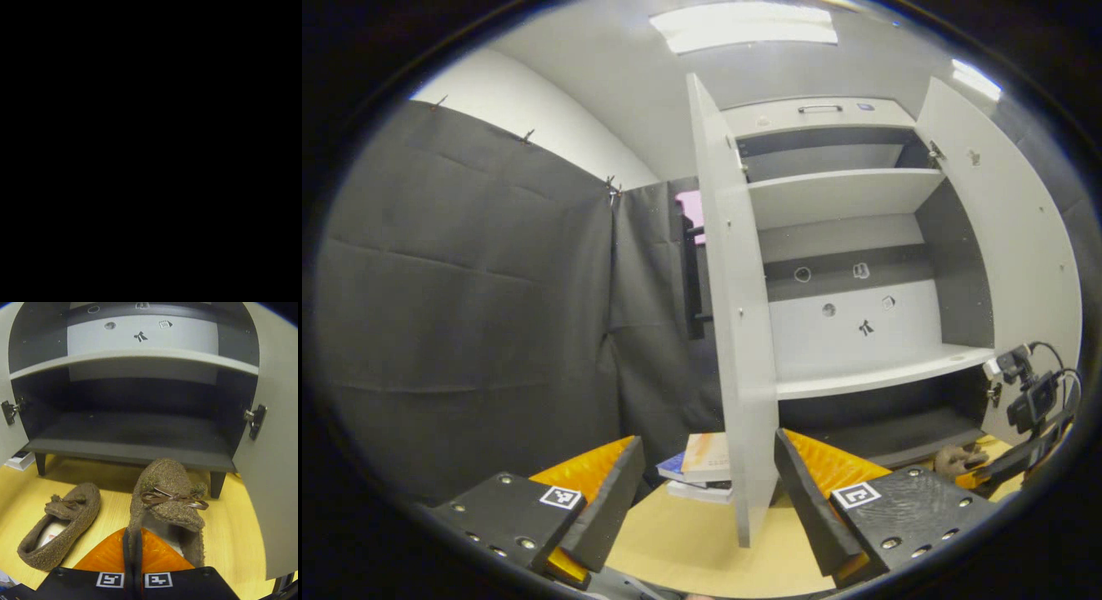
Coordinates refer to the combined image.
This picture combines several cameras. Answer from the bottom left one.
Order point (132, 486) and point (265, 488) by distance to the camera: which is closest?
Point (265, 488)
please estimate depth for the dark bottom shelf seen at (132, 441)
Roughly 12.7 inches
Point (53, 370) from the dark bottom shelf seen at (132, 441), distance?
Roughly 13.9 inches
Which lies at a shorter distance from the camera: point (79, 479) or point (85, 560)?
Point (85, 560)
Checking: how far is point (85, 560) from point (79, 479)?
Roughly 12.7 inches
